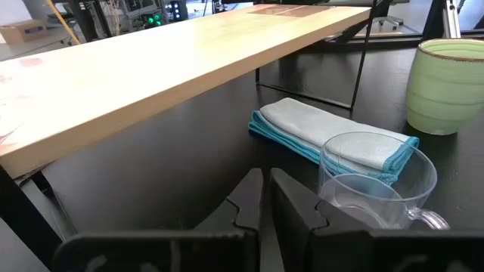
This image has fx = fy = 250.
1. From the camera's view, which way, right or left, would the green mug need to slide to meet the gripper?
left
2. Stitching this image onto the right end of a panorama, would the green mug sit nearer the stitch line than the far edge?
no
